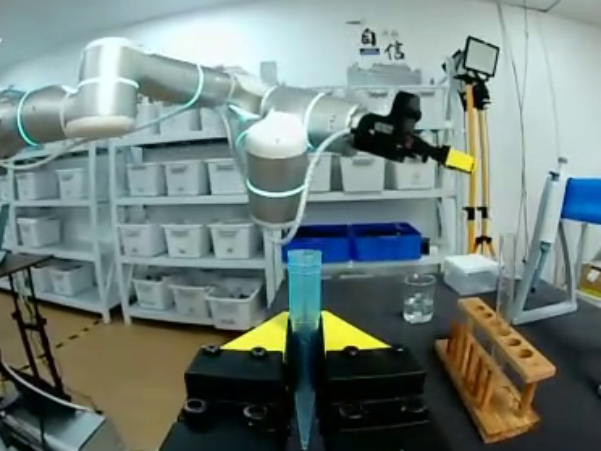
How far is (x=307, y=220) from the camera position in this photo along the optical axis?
8.569 ft

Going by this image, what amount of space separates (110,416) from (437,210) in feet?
8.28

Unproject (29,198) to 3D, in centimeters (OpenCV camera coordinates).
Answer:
(-240.5, -17.1, 231.9)

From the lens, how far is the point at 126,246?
7.279 feet

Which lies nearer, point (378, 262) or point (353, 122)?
point (353, 122)

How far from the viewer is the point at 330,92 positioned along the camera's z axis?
1939 mm

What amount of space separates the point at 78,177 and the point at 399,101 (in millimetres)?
2576

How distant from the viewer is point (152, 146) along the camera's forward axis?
248.2 cm

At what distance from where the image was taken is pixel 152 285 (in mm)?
2284

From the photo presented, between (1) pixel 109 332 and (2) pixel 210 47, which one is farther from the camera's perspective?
(2) pixel 210 47

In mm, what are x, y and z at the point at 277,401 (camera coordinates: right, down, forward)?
(-6, 46, 80)

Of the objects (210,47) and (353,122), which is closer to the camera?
(353,122)

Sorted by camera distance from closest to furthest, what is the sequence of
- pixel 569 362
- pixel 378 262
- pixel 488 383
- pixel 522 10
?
pixel 488 383 → pixel 569 362 → pixel 378 262 → pixel 522 10

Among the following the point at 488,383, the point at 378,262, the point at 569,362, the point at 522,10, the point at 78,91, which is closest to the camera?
the point at 488,383

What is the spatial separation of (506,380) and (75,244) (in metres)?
3.27

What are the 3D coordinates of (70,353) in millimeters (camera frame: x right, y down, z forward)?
(-1493, 874, 1744)

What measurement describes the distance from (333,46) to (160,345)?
100.16 inches

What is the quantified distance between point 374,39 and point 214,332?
8.305 ft

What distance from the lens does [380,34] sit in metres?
2.38

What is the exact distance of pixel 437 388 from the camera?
39.4 centimetres

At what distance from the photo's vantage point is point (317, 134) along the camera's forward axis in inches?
21.06

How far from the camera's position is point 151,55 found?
558 millimetres

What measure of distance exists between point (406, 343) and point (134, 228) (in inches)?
82.91
